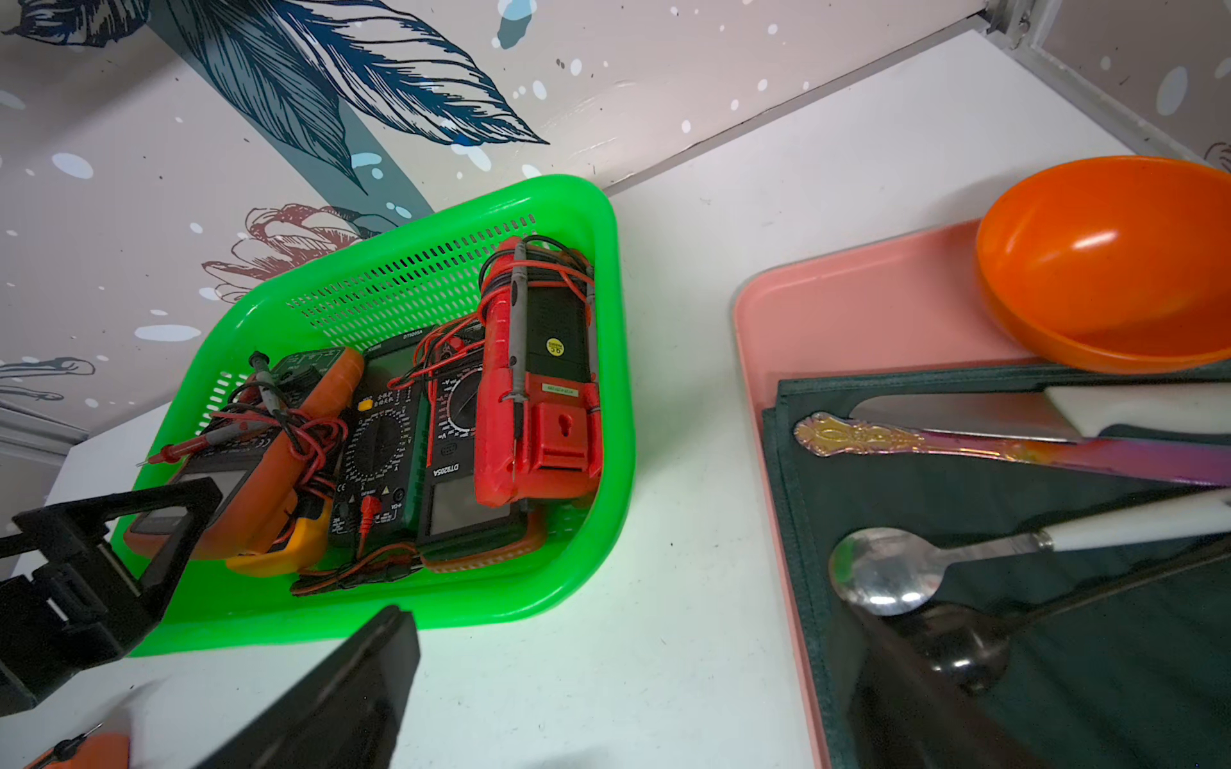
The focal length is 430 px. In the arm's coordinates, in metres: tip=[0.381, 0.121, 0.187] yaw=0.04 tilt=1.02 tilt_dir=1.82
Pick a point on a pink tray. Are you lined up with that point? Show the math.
Pink tray: pixel (865, 299)
Where the gripper would land if it went straight down: (719, 639)
Offset right in the picture ≈ 0.120 m
Offset up in the picture ≈ 0.188 m
Picture right, in the arm's axes = (cos(yaw), sin(yaw)) = (cos(0.04), sin(0.04)) = (0.999, 0.040)
Picture up, in the arm's axes = (-sin(yaw), cos(yaw)) = (-0.040, 0.999)
Move = offset right · picture right + offset up · picture up = 0.120 · (0.999, 0.040) + 0.188 · (-0.040, 0.999) = (0.112, 0.193) m
Target = tip + move = (0.381, 0.121) + (0.112, 0.193) = (0.493, 0.314) m
Distance to move = √(0.112² + 0.193²) = 0.223 m
Lined up (within 0.02 m)? 0.223 ≥ 0.02, so no
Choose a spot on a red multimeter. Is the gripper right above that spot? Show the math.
Red multimeter: pixel (540, 400)
Where the gripper would land if it went straight down: (719, 639)
Offset right in the picture ≈ -0.085 m
Offset up in the picture ≈ 0.117 m
Picture right, in the arm's axes = (cos(yaw), sin(yaw)) = (cos(0.04), sin(0.04)) = (0.999, 0.040)
Picture up, in the arm's axes = (-sin(yaw), cos(yaw)) = (-0.040, 0.999)
Move = offset right · picture right + offset up · picture up = -0.085 · (0.999, 0.040) + 0.117 · (-0.040, 0.999) = (-0.090, 0.113) m
Target = tip + move = (0.381, 0.121) + (-0.090, 0.113) = (0.291, 0.234) m
Distance to move = √((-0.090)² + 0.113²) = 0.144 m
Lined up (within 0.02 m)? 0.144 ≥ 0.02, so no
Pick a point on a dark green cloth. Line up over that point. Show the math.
Dark green cloth: pixel (1098, 666)
Where the gripper would land if it went straight down: (719, 639)
Offset right in the picture ≈ 0.160 m
Offset up in the picture ≈ -0.009 m
Picture right, in the arm's axes = (cos(yaw), sin(yaw)) = (cos(0.04), sin(0.04)) = (0.999, 0.040)
Picture up, in the arm's axes = (-sin(yaw), cos(yaw)) = (-0.040, 0.999)
Move = offset right · picture right + offset up · picture up = 0.160 · (0.999, 0.040) + (-0.009) · (-0.040, 0.999) = (0.160, -0.003) m
Target = tip + move = (0.381, 0.121) + (0.160, -0.003) = (0.541, 0.118) m
Distance to move = √(0.160² + (-0.003)²) = 0.160 m
Already lined up (within 0.02 m)? 0.160 ≥ 0.02, so no
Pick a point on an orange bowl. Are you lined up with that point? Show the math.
Orange bowl: pixel (1105, 267)
Where the gripper would land if it went straight down: (719, 639)
Offset right in the picture ≈ 0.224 m
Offset up in the picture ≈ 0.159 m
Picture right, in the arm's axes = (cos(yaw), sin(yaw)) = (cos(0.04), sin(0.04)) = (0.999, 0.040)
Picture up, in the arm's axes = (-sin(yaw), cos(yaw)) = (-0.040, 0.999)
Move = offset right · picture right + offset up · picture up = 0.224 · (0.999, 0.040) + 0.159 · (-0.040, 0.999) = (0.217, 0.168) m
Target = tip + move = (0.381, 0.121) + (0.217, 0.168) = (0.598, 0.289) m
Distance to move = √(0.217² + 0.168²) = 0.274 m
Lined up (within 0.02 m)? 0.274 ≥ 0.02, so no
